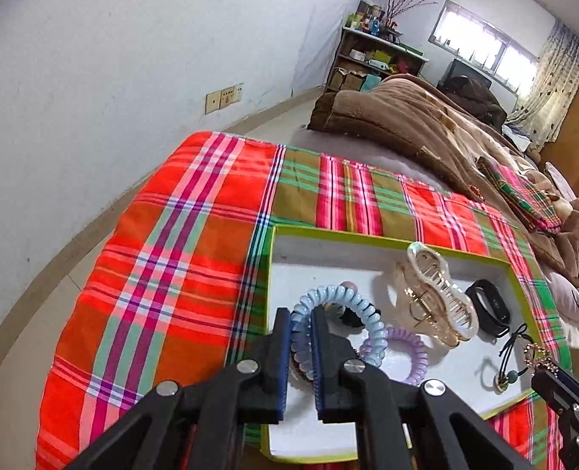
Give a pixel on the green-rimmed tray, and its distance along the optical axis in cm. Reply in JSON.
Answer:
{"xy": [290, 278], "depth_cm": 19.4}

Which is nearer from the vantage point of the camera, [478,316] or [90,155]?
[478,316]

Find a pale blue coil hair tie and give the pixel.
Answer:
(337, 309)

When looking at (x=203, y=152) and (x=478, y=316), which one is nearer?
(x=478, y=316)

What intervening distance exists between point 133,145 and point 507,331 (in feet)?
3.169

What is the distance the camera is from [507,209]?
47.5cm

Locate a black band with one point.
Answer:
[488,306]

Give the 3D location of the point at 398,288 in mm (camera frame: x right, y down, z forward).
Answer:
(85, 41, 189)

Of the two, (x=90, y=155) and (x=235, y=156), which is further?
(x=90, y=155)

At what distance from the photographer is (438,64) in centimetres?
173.4

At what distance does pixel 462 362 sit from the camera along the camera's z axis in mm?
167

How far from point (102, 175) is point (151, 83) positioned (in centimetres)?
31.6

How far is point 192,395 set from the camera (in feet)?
0.215

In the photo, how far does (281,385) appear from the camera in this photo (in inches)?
2.76

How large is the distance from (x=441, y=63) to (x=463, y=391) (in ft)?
8.664

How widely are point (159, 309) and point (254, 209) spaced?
4.60 inches

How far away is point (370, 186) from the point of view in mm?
291

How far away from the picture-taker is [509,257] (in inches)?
11.19

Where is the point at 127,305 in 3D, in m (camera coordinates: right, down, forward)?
(-0.112, 0.047, 0.149)

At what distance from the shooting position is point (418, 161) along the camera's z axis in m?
0.393

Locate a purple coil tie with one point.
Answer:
[405, 353]
